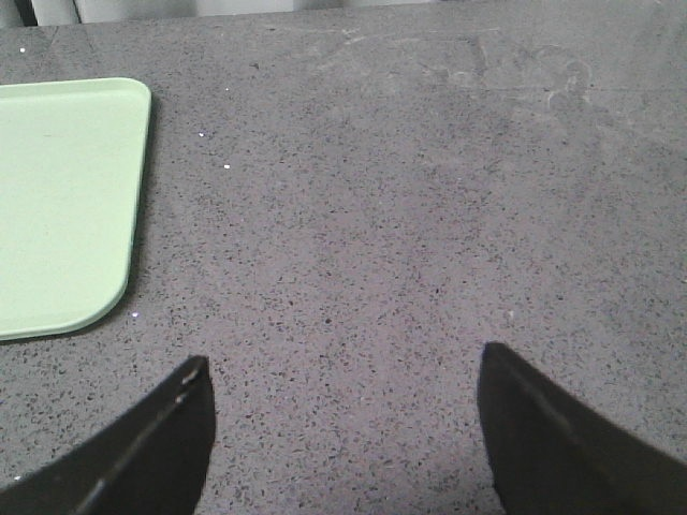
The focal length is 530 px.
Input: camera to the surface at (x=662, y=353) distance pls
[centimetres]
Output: approx. 31.3 centimetres
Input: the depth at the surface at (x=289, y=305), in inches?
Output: approx. 13.1 inches
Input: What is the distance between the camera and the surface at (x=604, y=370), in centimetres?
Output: approx. 30.5 centimetres
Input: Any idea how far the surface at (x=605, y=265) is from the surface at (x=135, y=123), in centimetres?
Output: approx. 38.3 centimetres
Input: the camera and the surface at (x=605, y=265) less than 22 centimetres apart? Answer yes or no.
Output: no
